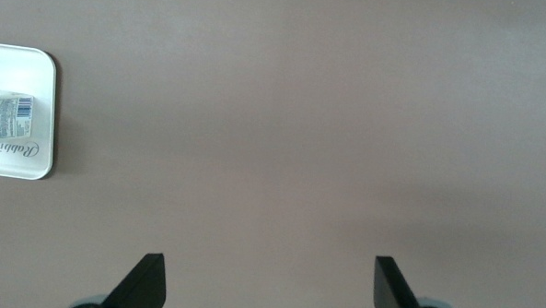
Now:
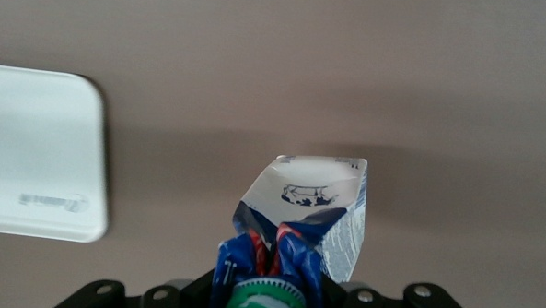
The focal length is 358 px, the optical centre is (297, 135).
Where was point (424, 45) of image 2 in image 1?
[277, 32]
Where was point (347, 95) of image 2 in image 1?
[228, 66]
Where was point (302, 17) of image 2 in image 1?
[195, 13]
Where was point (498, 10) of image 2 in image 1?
[324, 8]
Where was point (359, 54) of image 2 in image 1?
[235, 38]
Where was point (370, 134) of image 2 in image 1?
[246, 94]
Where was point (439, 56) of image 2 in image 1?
[289, 39]
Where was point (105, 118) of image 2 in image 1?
[58, 83]
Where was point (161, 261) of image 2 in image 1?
[93, 199]
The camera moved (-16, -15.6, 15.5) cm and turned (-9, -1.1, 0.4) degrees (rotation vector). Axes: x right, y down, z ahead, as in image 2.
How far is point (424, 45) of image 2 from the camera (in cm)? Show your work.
Same point in image 1: (277, 32)
Lens distortion: small
With the camera's turn undone = (277, 32) rotated by (9, 1.1, -0.4) degrees = (282, -32)
Disparity in x = 282 - 424 = -142 px
Pixels from centre = 282 - 297 = -15 px
Depth = (focal length × move right - pixels from centre × move ahead) / disparity = (358 × (-16) - (-15) × 15.5) / (-142) = (-5728 - (-232.5)) / (-142) = -5495.5 / (-142) = 38.7 cm
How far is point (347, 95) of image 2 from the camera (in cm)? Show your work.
Same point in image 1: (228, 66)
Lens distortion: small
With the camera's turn undone = (228, 66) rotated by (9, 1.1, -0.4) degrees = (232, 6)
Disparity in x = 232 - 347 = -115 px
Pixels from centre = 232 - 297 = -65 px
Depth = (focal length × move right - pixels from centre × move ahead) / disparity = (358 × (-16) - (-65) × 15.5) / (-115) = (-5728 - (-1007.5)) / (-115) = -4720.5 / (-115) = 41.0 cm
